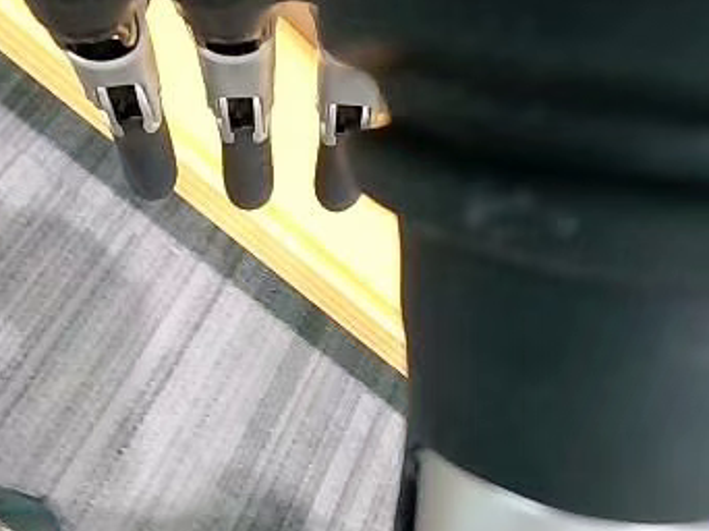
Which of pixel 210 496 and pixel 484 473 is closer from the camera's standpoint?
pixel 484 473

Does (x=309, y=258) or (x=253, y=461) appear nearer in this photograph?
(x=309, y=258)

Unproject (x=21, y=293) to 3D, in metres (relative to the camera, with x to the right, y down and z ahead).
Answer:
(-0.279, 0.024, 0.502)

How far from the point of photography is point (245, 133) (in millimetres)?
156

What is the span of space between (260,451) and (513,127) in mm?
580

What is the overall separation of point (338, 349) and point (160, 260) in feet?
0.70

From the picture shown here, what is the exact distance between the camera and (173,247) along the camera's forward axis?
0.58m

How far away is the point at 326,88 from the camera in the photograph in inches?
5.54

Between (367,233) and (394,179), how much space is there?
42.0cm

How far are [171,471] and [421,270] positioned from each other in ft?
1.77

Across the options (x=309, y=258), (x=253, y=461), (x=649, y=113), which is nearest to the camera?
(x=649, y=113)

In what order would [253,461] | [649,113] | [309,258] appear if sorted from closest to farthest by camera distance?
1. [649,113]
2. [309,258]
3. [253,461]

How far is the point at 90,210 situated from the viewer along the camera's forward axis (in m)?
0.55

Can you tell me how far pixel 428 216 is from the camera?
0.06m

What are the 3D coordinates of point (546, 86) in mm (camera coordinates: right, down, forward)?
(16, -15, 56)

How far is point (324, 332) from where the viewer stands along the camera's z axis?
0.66 metres

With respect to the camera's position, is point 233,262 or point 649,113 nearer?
point 649,113

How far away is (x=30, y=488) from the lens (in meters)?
0.48

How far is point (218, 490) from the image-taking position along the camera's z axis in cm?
56.4

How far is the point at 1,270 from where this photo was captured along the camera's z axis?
49.6 centimetres

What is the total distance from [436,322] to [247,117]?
4.08 inches

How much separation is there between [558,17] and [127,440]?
0.55m

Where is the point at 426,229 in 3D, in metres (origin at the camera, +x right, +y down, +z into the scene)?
(0.007, -0.004, 0.064)
